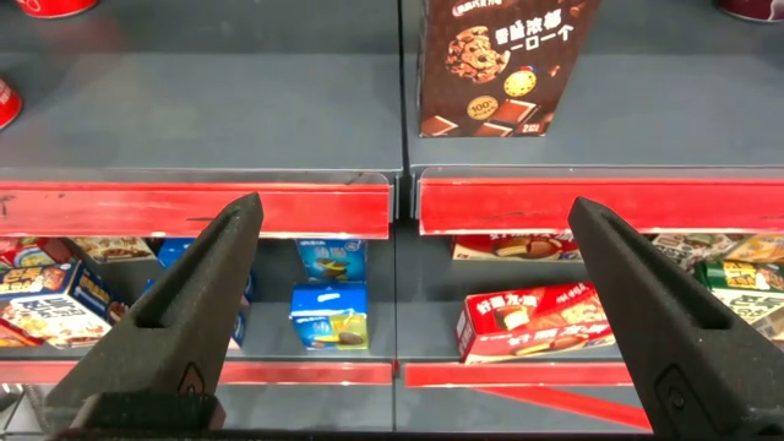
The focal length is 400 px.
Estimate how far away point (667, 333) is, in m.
0.078
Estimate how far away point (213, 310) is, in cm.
8.7
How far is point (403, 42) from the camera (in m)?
0.366
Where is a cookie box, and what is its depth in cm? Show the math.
Pixel: (502, 61)
Edge pixels: (419, 68), (571, 68)
Apparent size = 571 - 419 = 152 px
Real size ≈ 9.2 cm
Distance = focal length * real size / apparent size = 400 * 9.2 / 152 = 24.2 cm
